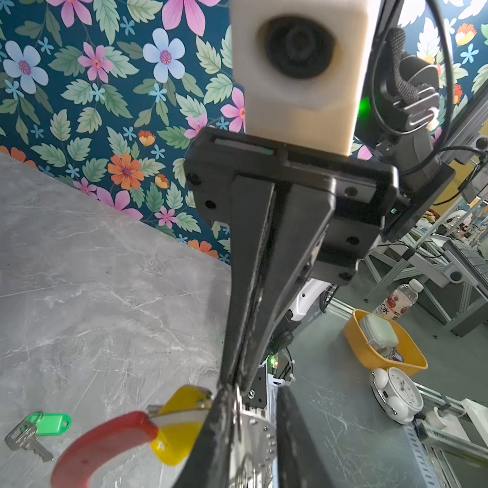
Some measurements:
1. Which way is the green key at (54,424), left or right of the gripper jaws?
Left.
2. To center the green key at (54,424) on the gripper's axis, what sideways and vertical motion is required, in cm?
Left 24cm, down 23cm.
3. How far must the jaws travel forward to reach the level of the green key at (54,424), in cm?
14cm.
